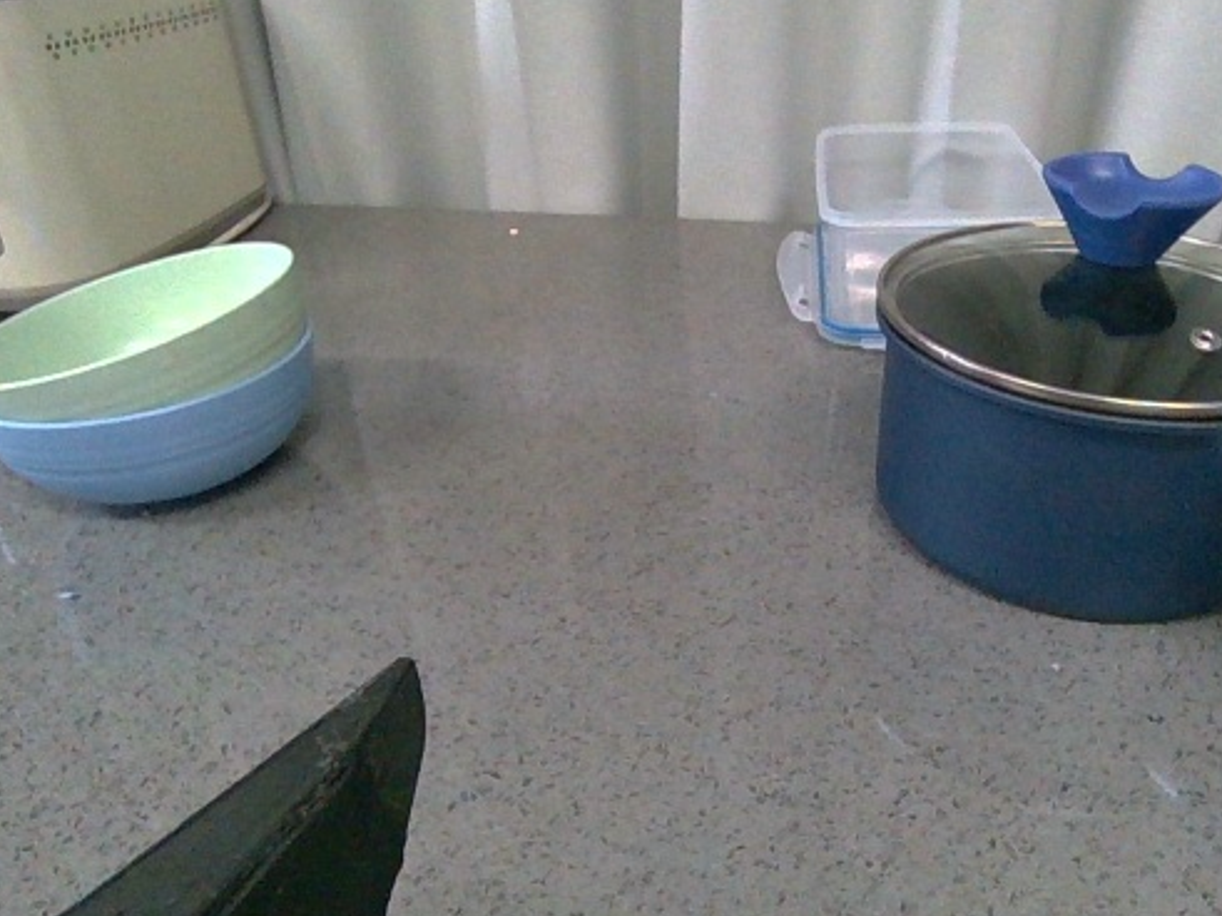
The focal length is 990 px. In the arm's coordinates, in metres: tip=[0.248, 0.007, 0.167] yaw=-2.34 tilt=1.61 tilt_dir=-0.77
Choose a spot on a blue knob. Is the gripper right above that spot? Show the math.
Blue knob: pixel (1123, 217)
Where the gripper would land: below the picture
Error right in the picture ≈ 0.122 m
Error up in the picture ≈ 0.249 m
Picture right, in the arm's axes = (cos(yaw), sin(yaw)) = (cos(-2.34), sin(-2.34)) = (-0.696, -0.718)
Picture up, in the arm's axes = (-sin(yaw), cos(yaw)) = (0.718, -0.696)
Move = error right × picture right + error up × picture up = 0.122 × (-0.696, -0.718) + 0.249 × (0.718, -0.696) = (0.094, -0.261) m
Goal = tip + move = (0.248, 0.007) + (0.094, -0.261) = (0.342, -0.254) m
Length of the move = √(0.094² + (-0.261)²) = 0.277 m
Lined up (within 0.02 m)? 0.277 ≥ 0.02, so no
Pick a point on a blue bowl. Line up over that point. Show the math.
Blue bowl: pixel (163, 454)
Where the gripper would land: below the picture
Error right in the picture ≈ -0.227 m
Error up in the picture ≈ 0.256 m
Picture right, in the arm's axes = (cos(yaw), sin(yaw)) = (cos(-2.34), sin(-2.34)) = (-0.696, -0.718)
Picture up, in the arm's axes = (-sin(yaw), cos(yaw)) = (0.718, -0.696)
Move = error right × picture right + error up × picture up = -0.227 × (-0.696, -0.718) + 0.256 × (0.718, -0.696) = (0.342, -0.015) m
Goal = tip + move = (0.248, 0.007) + (0.342, -0.015) = (0.590, -0.008) m
Length of the move = √(0.342² + (-0.015)²) = 0.342 m
Lined up before the move (within 0.02 m)? 0.342 ≥ 0.02, so no
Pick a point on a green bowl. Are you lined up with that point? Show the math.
Green bowl: pixel (163, 359)
Where the gripper would land: below the picture
Error right in the picture ≈ -0.216 m
Error up in the picture ≈ 0.257 m
Picture right, in the arm's axes = (cos(yaw), sin(yaw)) = (cos(-2.34), sin(-2.34)) = (-0.696, -0.718)
Picture up, in the arm's axes = (-sin(yaw), cos(yaw)) = (0.718, -0.696)
Move = error right × picture right + error up × picture up = -0.216 × (-0.696, -0.718) + 0.257 × (0.718, -0.696) = (0.335, -0.024) m
Goal = tip + move = (0.248, 0.007) + (0.335, -0.024) = (0.583, -0.017) m
Length of the move = √(0.335² + (-0.024)²) = 0.336 m
Lined up (within 0.02 m)? 0.336 ≥ 0.02, so no
